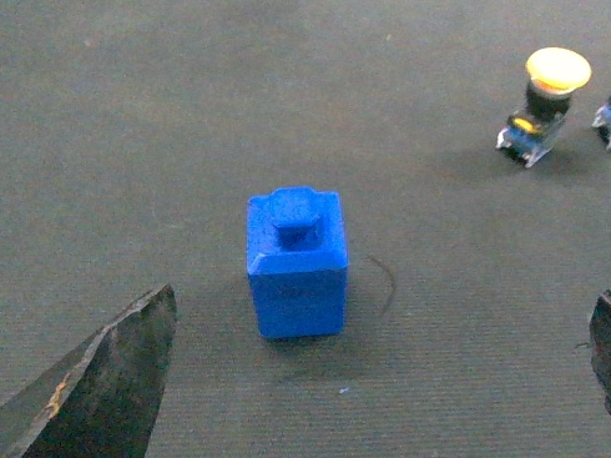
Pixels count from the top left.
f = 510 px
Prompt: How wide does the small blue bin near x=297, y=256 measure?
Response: 4.4 cm

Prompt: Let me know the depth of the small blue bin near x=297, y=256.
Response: 22.4 cm

